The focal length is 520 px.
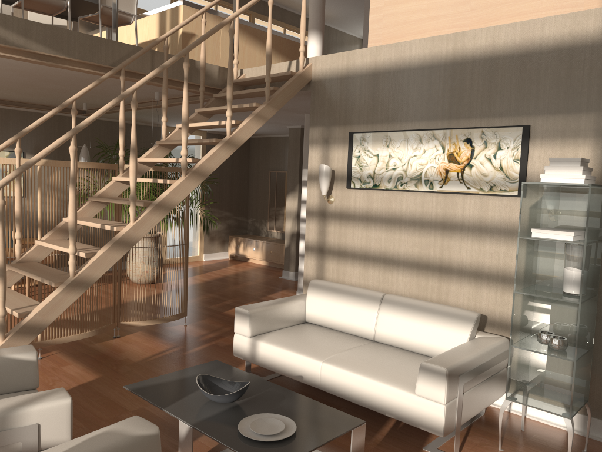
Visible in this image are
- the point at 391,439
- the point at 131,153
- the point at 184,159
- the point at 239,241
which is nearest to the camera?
the point at 391,439

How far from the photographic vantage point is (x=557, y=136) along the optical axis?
135 inches

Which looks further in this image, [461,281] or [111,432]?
[461,281]

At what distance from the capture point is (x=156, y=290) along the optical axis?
7.08 metres

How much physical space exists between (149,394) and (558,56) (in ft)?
10.9

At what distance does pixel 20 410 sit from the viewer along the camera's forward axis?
2.14 metres

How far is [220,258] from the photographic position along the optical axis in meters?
10.0

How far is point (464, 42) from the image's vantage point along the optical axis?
3836mm

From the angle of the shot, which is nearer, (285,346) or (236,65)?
(285,346)

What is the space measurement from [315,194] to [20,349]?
9.17ft

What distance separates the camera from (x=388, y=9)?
177 inches

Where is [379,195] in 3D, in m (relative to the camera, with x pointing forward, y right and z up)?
(4.38, 0.66, 0.25)

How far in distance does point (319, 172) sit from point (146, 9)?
5555mm

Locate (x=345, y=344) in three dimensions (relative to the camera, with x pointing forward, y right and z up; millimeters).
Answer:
(3751, 319, -848)

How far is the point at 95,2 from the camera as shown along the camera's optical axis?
18.5 ft

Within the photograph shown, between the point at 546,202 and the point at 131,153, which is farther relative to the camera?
the point at 131,153

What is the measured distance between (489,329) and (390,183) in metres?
1.37

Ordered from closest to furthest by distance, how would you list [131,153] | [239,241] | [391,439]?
[391,439] < [131,153] < [239,241]

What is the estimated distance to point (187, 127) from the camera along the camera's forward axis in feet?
12.8

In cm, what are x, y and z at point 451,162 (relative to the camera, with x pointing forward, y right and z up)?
(392, 114, 48)

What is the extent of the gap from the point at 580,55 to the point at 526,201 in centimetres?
109

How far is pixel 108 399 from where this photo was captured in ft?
11.8

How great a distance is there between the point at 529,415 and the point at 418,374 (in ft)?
3.97
